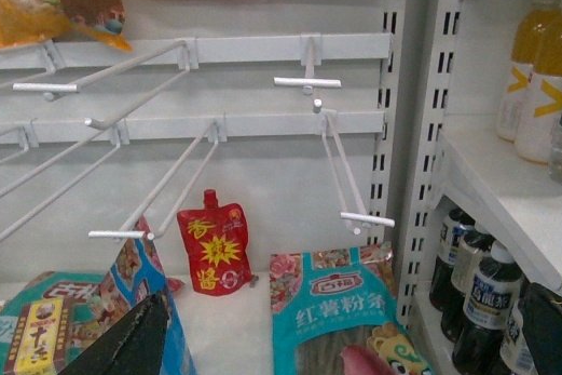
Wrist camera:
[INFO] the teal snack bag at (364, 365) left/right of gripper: Right
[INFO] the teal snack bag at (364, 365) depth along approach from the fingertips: 26.0 cm
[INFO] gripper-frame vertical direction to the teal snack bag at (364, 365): Down
